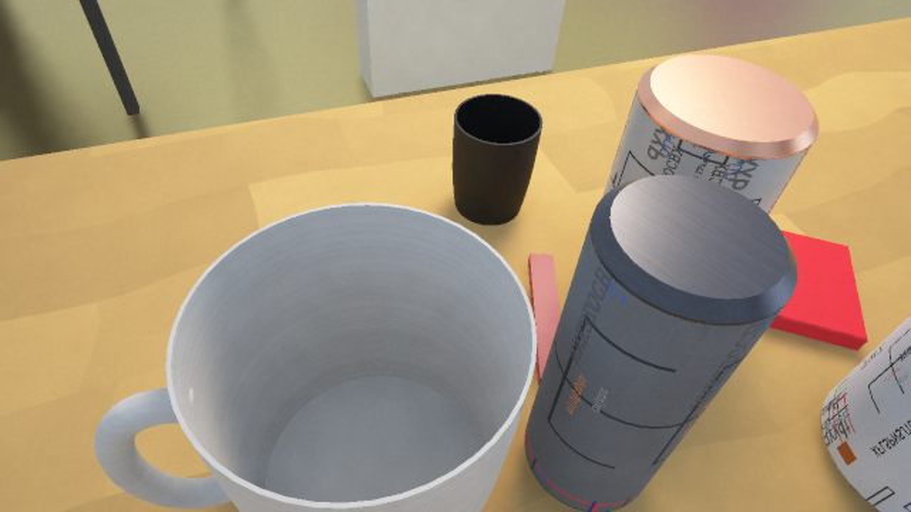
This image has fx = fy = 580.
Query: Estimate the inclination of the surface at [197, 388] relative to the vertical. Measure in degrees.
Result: 1
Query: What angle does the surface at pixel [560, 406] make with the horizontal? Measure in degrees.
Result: 90
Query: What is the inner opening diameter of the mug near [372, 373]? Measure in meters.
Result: 0.10
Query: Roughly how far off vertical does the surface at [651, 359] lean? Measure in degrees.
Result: 0
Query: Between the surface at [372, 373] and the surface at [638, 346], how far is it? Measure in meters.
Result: 0.14
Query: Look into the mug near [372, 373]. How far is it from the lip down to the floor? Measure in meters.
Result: 0.10
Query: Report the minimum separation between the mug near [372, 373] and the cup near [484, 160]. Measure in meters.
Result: 0.10
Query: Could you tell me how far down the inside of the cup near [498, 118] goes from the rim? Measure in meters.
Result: 0.05
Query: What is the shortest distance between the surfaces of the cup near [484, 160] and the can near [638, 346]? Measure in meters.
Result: 0.11
